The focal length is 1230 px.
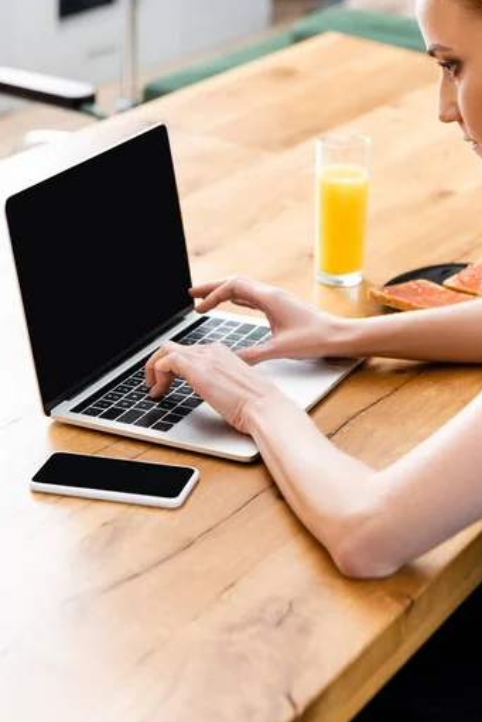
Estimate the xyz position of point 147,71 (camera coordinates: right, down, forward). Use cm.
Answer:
(-42, -131, 558)

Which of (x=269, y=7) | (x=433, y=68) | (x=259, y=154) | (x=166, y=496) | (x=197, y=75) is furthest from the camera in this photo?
(x=269, y=7)

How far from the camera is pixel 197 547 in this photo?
1100 millimetres

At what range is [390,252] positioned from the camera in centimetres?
179

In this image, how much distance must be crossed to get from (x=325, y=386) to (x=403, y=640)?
1.33 ft

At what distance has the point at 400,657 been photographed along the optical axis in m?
1.06

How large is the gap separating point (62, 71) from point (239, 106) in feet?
9.59

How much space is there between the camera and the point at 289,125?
2278mm

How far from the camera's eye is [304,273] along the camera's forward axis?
1719 mm

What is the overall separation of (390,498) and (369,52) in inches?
73.6

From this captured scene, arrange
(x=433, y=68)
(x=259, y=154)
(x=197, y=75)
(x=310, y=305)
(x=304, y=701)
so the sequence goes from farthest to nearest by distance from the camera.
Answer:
(x=197, y=75) > (x=433, y=68) > (x=259, y=154) > (x=310, y=305) > (x=304, y=701)

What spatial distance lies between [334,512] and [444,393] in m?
0.36

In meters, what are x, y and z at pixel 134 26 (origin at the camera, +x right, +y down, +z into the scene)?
(-0.32, -1.01, 3.74)

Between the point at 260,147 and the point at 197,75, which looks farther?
the point at 197,75

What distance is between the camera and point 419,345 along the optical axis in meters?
1.46

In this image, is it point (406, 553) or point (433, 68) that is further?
point (433, 68)

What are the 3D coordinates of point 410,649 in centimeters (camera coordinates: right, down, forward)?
(15, 25, 107)

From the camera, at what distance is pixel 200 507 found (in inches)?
45.7

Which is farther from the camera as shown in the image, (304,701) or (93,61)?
(93,61)

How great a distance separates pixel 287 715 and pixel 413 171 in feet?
4.39

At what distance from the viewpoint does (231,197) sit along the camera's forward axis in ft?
6.44

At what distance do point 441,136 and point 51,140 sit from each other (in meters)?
0.70

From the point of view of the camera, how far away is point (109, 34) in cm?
530
